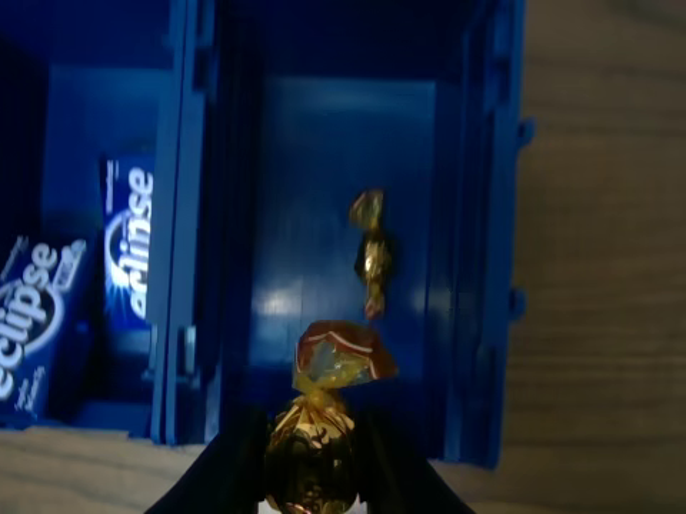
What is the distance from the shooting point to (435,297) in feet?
0.662

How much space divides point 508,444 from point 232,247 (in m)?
0.157

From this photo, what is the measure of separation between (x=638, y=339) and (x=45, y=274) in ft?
0.864

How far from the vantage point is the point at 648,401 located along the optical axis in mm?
224

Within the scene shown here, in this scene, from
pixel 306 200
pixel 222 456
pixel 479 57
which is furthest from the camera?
pixel 306 200

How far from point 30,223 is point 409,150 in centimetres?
17.6

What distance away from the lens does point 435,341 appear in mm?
198

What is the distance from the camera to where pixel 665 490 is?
22.3 centimetres

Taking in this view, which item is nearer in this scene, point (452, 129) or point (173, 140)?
point (173, 140)

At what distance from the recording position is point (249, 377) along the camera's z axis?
209 millimetres

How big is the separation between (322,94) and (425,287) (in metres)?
0.101

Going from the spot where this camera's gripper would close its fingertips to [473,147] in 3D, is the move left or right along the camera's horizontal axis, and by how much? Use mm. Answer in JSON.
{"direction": "right", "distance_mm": 48}

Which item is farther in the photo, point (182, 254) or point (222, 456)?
point (182, 254)

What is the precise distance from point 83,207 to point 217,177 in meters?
0.100

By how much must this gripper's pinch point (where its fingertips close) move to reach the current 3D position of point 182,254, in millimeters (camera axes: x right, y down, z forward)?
(-43, -32, 37)

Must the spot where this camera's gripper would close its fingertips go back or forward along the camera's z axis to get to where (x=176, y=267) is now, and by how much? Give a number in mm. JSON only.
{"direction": "forward", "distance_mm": 37}

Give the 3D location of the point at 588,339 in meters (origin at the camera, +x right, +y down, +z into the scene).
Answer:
(0.115, 0.039, 0.224)

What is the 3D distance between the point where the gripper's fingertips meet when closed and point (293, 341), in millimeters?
118

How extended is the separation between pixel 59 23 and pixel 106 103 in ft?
0.147

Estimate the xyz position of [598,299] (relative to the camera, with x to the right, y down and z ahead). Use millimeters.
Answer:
(120, 20, 225)

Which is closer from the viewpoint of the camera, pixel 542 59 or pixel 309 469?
pixel 309 469

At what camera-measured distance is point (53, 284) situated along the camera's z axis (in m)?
0.179

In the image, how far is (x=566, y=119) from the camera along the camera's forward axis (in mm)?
227

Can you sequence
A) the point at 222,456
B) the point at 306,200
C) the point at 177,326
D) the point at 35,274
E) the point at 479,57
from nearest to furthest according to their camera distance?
the point at 222,456 < the point at 177,326 < the point at 479,57 < the point at 35,274 < the point at 306,200

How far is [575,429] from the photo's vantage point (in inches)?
8.76

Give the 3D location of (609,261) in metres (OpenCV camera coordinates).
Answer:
(0.125, 0.002, 0.225)

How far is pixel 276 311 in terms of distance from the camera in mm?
216
